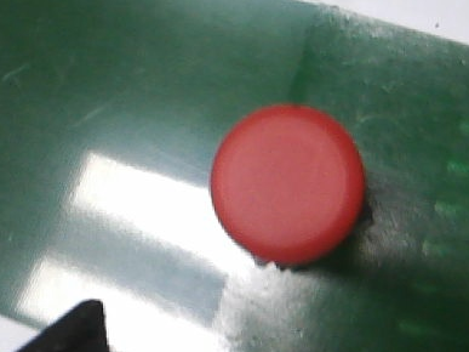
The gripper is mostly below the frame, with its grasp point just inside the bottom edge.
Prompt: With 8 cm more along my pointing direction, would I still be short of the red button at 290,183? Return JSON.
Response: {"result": false}

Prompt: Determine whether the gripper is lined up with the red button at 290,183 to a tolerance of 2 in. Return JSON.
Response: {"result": true}

